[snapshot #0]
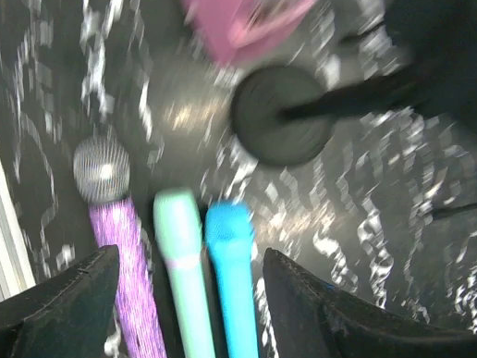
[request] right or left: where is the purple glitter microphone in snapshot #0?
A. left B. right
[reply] A.
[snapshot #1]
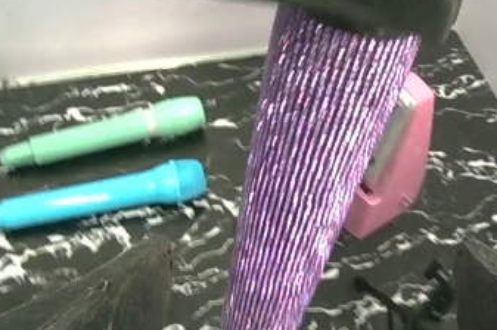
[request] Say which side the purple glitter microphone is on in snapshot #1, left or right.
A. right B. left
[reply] A.
